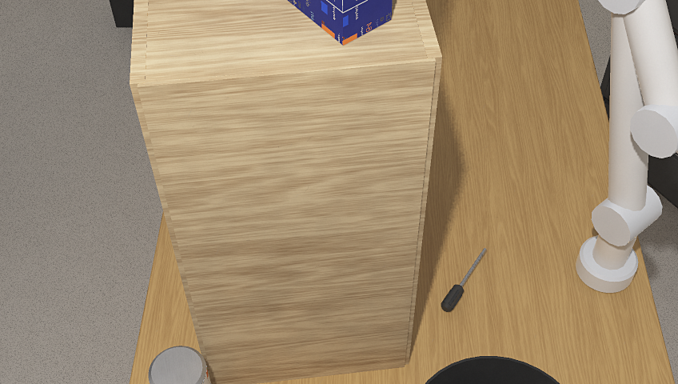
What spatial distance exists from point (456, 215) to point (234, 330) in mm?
423

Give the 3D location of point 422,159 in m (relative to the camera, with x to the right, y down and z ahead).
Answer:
(0.078, -0.030, 0.800)

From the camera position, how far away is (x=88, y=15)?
2585 mm

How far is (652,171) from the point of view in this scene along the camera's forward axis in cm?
209.0

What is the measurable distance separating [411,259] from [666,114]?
0.312m

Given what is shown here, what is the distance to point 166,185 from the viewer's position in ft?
2.576

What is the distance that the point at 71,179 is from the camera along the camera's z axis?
216.5 centimetres

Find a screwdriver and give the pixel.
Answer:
(458, 289)

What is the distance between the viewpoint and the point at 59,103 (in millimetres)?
2342

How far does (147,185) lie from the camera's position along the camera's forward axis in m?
2.151

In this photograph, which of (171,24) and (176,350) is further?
(176,350)

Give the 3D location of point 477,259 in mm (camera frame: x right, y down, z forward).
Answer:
(194, 95, 1201)

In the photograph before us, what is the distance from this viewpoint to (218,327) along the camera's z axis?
0.981 m

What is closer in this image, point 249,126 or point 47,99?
point 249,126

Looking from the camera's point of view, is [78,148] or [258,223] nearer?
[258,223]

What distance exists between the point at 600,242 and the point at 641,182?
124 mm

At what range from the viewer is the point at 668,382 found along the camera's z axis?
1.090 m
